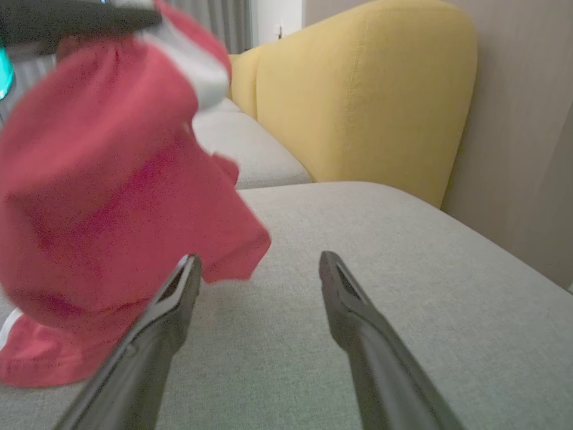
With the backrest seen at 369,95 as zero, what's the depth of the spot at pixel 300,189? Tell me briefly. Looks like -106 mm.
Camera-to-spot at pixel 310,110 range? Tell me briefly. It's roughly 797 mm from the lens.
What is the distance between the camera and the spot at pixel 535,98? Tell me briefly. Approximately 583 mm.
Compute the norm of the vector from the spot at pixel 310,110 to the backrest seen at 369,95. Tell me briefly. Around 205 mm, point to point.
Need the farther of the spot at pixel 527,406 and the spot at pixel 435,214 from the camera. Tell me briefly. Looks like the spot at pixel 435,214.
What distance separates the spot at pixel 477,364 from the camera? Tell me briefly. Estimated at 218 mm.
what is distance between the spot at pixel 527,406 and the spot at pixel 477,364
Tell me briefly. Looks like 36 mm.
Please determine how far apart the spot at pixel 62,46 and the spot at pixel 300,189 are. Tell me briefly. Around 397 mm.
